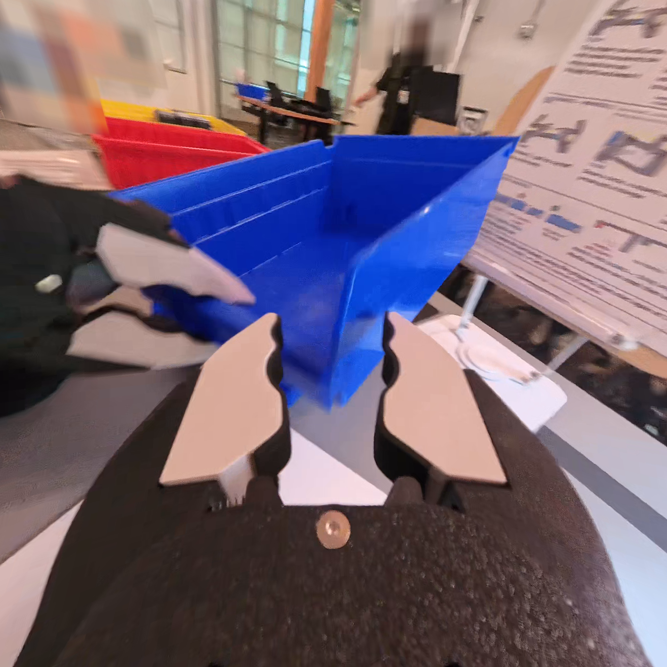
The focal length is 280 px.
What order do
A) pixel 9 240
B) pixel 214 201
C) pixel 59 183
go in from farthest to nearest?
pixel 59 183
pixel 214 201
pixel 9 240

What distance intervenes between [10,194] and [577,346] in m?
0.510

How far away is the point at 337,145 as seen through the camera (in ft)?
1.132

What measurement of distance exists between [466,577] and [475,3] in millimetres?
5888

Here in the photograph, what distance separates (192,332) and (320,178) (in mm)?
258

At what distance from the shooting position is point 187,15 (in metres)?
4.389

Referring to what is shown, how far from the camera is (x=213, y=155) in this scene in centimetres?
67.2

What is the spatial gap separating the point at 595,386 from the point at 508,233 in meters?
1.894

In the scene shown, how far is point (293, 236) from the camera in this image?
1.151 feet

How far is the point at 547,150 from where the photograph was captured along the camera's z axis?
329mm

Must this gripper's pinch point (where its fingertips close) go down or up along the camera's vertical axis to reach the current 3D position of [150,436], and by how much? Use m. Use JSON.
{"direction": "down", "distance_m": 0.034}

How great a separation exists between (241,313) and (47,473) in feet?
0.767

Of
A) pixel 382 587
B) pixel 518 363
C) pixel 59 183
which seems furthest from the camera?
pixel 59 183

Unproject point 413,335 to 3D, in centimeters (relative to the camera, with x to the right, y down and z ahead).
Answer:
(3.1, 0.1, 10.9)

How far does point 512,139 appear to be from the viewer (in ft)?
0.818

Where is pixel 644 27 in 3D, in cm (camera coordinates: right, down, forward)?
(30.5, -30.0, 27.5)

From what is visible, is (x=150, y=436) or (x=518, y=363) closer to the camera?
(x=150, y=436)

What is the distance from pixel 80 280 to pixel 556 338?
2333mm

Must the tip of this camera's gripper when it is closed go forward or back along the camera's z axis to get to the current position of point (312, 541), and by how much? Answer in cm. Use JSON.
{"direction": "back", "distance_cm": 9.6}

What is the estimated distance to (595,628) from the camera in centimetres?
4.2

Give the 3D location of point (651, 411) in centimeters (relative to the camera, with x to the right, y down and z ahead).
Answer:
(162.1, 39.6, 142.6)

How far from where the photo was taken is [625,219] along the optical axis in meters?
0.285

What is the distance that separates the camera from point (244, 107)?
127.94 inches

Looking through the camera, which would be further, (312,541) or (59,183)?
(59,183)

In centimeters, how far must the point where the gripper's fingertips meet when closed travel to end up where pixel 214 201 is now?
19.2

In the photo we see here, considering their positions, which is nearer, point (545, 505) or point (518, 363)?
point (545, 505)

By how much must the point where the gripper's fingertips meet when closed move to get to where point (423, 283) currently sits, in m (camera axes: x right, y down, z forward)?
(0.067, -0.029, 0.063)
